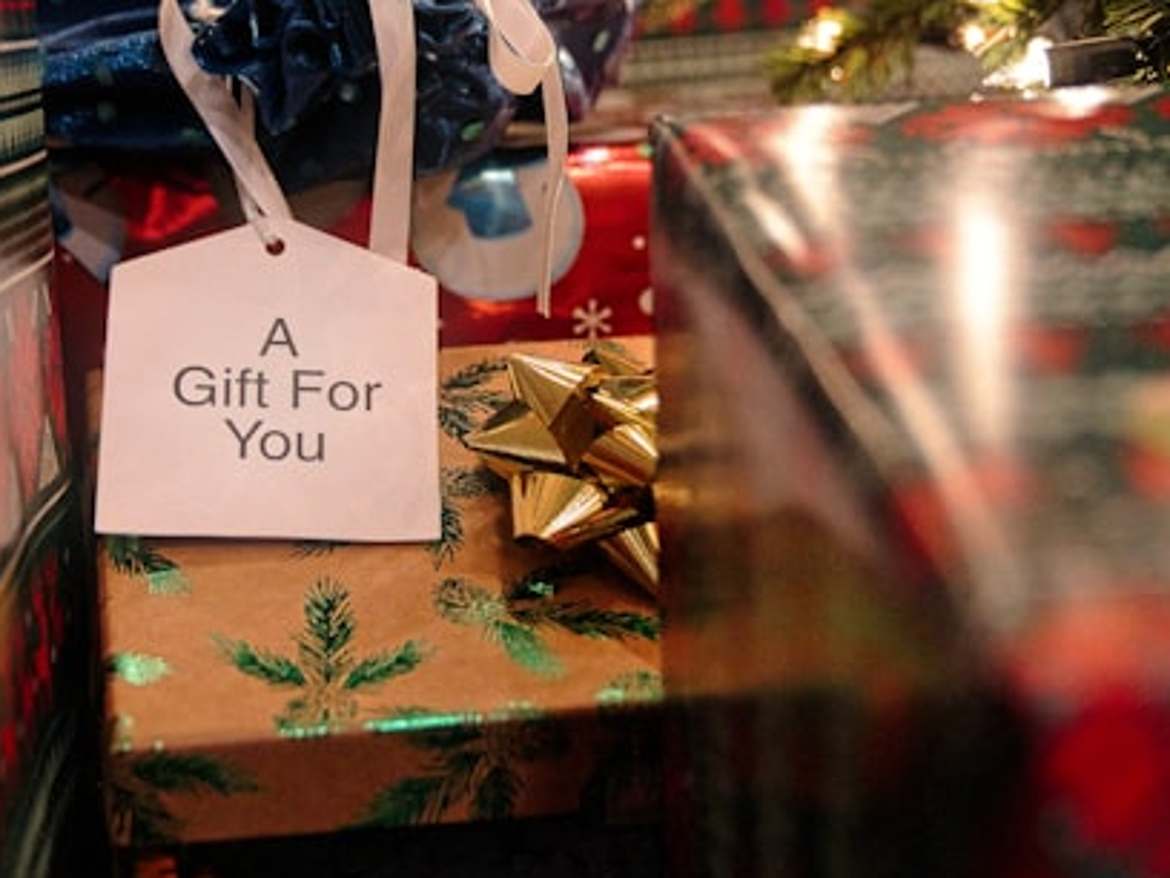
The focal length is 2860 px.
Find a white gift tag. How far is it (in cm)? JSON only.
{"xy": [270, 391], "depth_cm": 66.9}
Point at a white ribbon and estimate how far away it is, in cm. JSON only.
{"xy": [391, 32], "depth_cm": 70.4}
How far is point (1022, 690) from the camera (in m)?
0.345
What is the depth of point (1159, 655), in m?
0.347
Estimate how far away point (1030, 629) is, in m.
0.349
